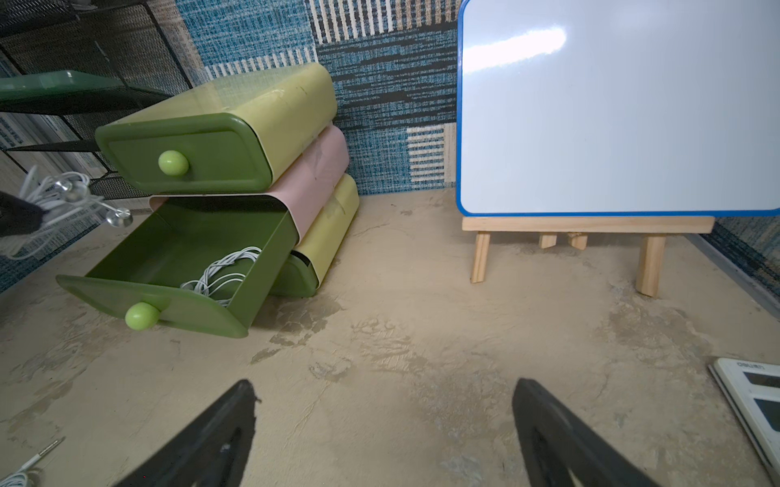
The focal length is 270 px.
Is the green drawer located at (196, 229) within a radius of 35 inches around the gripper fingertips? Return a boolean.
true
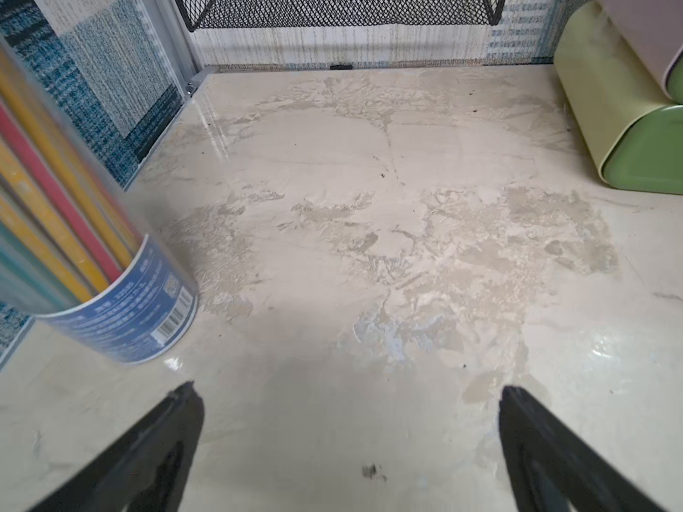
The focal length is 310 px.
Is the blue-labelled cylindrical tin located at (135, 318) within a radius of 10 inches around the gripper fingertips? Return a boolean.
true
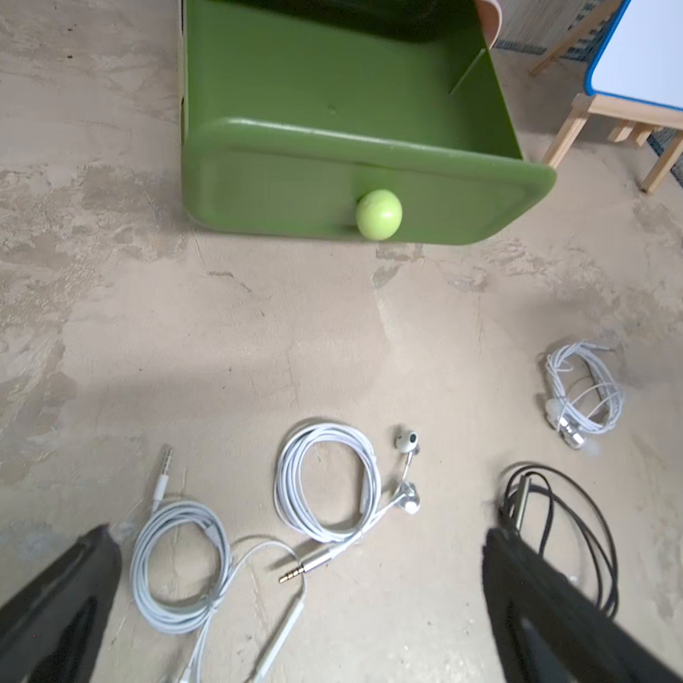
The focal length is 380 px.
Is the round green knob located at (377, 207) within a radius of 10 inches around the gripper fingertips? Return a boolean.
true
